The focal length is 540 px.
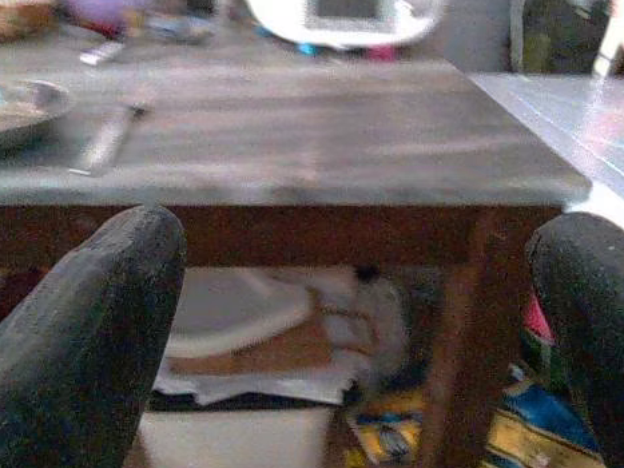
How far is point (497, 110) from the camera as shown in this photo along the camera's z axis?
1.737 ft

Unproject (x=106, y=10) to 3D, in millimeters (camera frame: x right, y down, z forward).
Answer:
(-291, -316, 749)

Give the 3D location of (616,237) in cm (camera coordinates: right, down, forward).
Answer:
(4.8, 0.0, 8.5)

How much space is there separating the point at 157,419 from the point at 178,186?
571 millimetres

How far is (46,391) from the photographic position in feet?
0.193

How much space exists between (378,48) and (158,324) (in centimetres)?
66.5

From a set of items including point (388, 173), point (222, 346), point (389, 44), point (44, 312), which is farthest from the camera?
point (222, 346)

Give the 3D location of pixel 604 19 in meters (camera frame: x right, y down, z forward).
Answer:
(0.384, -0.281, 0.692)

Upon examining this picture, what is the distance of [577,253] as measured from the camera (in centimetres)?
8.5

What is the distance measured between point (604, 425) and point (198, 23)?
0.827 m

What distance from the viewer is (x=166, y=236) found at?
94mm

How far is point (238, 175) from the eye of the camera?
385 millimetres

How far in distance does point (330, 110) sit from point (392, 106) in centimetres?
6.5

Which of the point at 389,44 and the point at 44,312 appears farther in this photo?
the point at 389,44

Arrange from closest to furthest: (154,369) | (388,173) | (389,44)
1. (154,369)
2. (388,173)
3. (389,44)

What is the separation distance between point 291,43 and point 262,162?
0.410m

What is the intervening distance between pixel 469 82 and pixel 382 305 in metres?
0.425

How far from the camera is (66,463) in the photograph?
6.2cm

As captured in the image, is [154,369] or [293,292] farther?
[293,292]

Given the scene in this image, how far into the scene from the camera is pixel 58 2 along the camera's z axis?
73.0cm

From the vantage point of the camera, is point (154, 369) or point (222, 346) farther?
point (222, 346)

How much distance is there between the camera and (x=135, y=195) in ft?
1.231

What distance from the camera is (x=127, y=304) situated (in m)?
0.076
